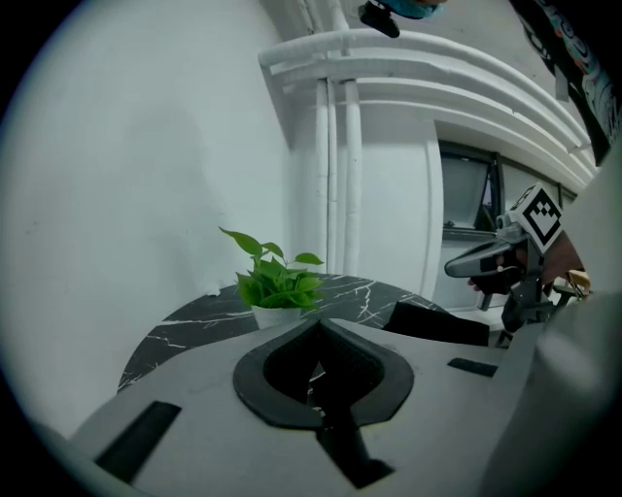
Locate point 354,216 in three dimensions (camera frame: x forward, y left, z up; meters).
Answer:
(0.791, -0.224, 0.173)

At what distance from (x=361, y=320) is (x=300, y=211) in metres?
0.860

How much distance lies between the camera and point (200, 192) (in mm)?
416

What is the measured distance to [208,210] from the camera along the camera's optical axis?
45.6 cm

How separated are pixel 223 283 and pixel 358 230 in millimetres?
719

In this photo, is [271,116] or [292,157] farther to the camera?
[292,157]

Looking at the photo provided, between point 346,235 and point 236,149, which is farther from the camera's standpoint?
point 346,235

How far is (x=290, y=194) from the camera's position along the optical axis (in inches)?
41.32

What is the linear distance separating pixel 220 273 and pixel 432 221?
1.264 metres

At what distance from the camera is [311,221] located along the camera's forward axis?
102.3 centimetres

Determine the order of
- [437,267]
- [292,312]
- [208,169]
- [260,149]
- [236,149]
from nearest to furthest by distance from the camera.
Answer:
[292,312], [208,169], [236,149], [260,149], [437,267]

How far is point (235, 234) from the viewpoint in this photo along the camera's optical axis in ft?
0.724

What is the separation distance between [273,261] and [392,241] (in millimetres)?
886

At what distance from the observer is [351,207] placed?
787 mm

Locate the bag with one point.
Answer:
(437, 323)

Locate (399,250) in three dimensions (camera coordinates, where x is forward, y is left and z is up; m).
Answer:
(0.930, -0.591, -0.019)

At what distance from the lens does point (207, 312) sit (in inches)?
13.72

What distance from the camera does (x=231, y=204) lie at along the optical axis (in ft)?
1.849
